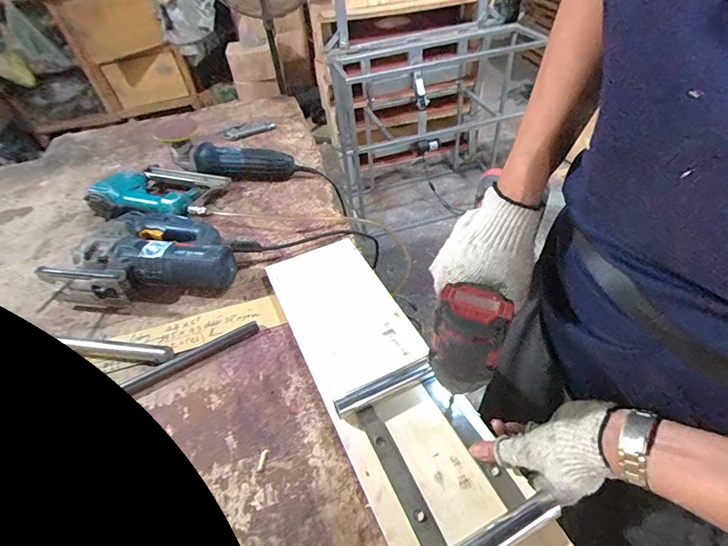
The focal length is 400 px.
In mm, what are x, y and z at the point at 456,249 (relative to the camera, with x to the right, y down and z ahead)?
(89, -23, 383)

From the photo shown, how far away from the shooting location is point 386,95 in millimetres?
1675

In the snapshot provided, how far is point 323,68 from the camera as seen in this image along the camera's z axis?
5.832ft

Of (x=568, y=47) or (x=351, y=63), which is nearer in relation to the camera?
(x=568, y=47)

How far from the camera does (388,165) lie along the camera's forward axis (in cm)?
202.6

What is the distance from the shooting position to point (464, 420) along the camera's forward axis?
1.425 feet

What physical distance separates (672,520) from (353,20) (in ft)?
5.936

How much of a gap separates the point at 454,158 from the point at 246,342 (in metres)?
1.730

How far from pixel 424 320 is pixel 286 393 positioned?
3.289 ft

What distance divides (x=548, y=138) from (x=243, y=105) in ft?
3.098

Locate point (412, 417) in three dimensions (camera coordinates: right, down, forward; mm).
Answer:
(54, 161, 441)

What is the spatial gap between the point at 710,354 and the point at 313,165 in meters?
0.717

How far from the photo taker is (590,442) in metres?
0.329

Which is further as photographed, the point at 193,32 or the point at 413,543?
the point at 193,32

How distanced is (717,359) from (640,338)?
46mm

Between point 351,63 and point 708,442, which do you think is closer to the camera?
point 708,442

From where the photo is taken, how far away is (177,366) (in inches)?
20.41

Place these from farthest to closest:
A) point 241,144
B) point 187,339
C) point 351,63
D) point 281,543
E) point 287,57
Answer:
1. point 287,57
2. point 351,63
3. point 241,144
4. point 187,339
5. point 281,543

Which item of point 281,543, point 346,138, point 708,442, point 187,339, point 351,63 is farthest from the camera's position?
point 346,138

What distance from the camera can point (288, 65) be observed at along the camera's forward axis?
7.754 feet

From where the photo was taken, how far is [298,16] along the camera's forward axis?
6.669 ft

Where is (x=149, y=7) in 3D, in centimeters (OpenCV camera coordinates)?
(-109.3, -135.3, 201.9)

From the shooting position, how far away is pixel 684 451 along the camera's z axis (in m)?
0.288
